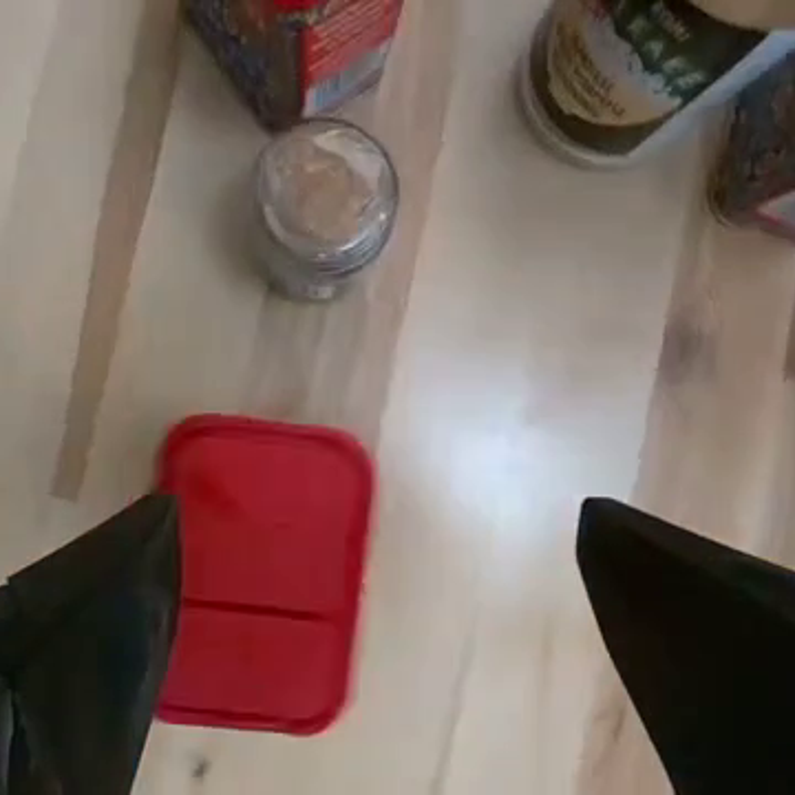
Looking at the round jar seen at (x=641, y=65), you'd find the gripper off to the left in this shot.
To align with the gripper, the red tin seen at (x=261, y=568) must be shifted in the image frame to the right.
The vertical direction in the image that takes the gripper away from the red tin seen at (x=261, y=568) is up.
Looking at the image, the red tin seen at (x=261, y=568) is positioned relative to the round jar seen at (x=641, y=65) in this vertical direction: down.
